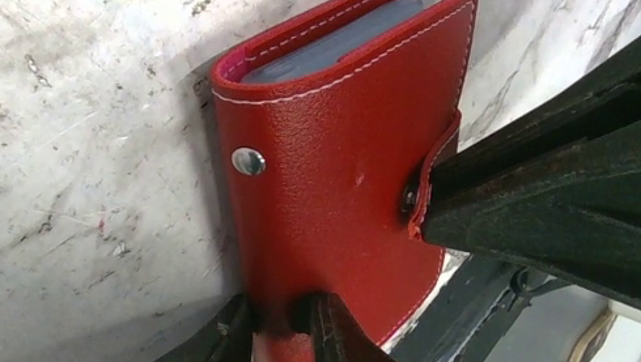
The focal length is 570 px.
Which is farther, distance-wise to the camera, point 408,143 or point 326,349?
point 408,143

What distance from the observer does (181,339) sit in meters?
0.134

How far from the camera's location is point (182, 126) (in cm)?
11.3

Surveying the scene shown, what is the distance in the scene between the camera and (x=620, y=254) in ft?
0.470

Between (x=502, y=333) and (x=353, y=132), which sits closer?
(x=353, y=132)

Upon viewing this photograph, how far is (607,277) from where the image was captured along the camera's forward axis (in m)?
0.145

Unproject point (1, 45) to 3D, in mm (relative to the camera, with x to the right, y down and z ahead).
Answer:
(-46, -20, 83)

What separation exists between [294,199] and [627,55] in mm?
85

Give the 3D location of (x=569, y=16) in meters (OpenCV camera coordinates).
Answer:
(0.107, -0.070, 0.251)

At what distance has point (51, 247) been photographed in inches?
3.91

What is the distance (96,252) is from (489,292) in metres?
0.250

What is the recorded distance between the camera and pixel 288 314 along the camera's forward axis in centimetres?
14.0

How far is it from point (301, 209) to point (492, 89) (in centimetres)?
12.6

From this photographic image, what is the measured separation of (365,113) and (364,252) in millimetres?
41

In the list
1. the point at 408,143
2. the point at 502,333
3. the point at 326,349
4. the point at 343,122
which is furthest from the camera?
the point at 502,333

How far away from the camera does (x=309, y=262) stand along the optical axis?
0.133m

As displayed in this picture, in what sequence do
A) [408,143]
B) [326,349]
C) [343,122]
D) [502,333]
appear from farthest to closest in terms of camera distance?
[502,333] → [408,143] → [343,122] → [326,349]

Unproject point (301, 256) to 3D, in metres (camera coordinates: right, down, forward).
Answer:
(-0.004, 0.018, 0.131)

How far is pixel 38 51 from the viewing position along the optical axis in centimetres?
8.7

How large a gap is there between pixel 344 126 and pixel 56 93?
5.6 centimetres

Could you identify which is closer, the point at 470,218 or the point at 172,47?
the point at 172,47

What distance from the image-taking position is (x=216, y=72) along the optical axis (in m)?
0.107

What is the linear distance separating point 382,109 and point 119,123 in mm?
57
